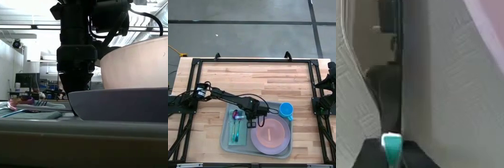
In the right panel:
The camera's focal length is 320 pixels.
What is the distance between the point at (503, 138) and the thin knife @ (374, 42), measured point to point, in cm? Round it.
6
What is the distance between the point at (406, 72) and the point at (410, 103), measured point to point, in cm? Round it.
1
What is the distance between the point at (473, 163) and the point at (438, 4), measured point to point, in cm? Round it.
6
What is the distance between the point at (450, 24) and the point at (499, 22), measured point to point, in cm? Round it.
2
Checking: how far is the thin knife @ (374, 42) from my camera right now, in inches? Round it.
4
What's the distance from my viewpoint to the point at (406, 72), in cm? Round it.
10
